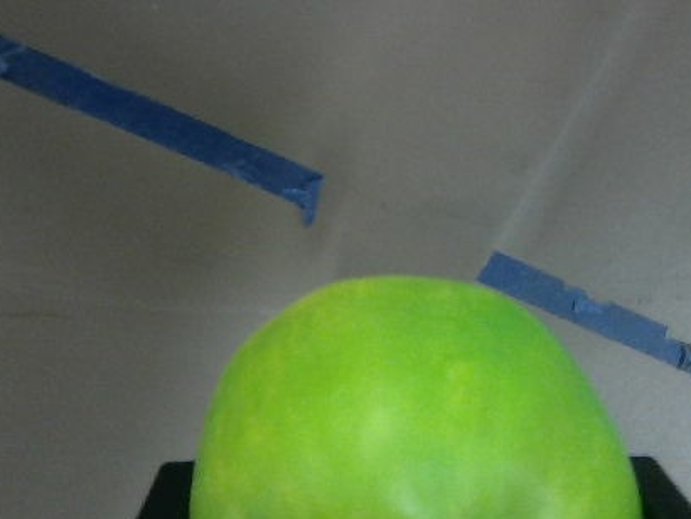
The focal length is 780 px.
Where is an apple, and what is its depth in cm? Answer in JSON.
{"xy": [408, 447], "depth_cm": 12.8}
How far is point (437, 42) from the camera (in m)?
0.195
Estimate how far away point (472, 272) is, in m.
0.214
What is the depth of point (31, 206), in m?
0.198
